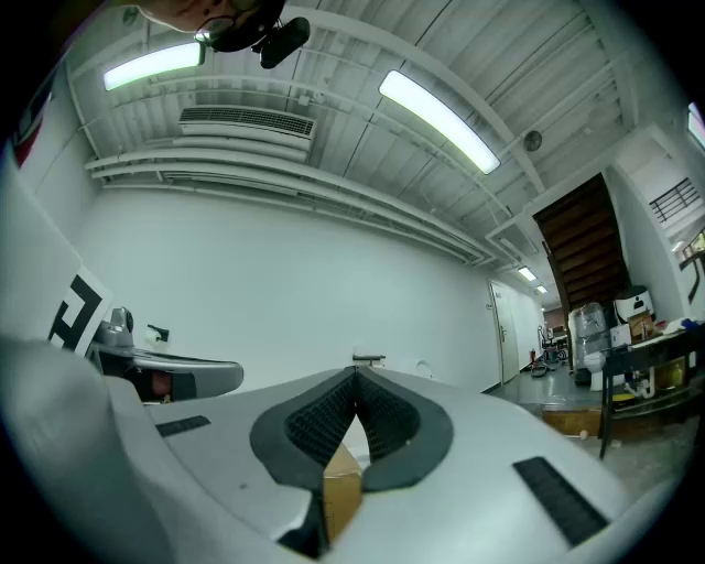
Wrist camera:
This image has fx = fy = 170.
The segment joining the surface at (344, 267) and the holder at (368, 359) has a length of 0.97m.
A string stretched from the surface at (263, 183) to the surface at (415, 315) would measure 2.30m.
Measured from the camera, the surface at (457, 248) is 2.57m away.
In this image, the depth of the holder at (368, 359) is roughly 1.47m.
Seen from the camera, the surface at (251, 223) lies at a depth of 1.48m.
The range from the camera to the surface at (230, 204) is 1.44m.
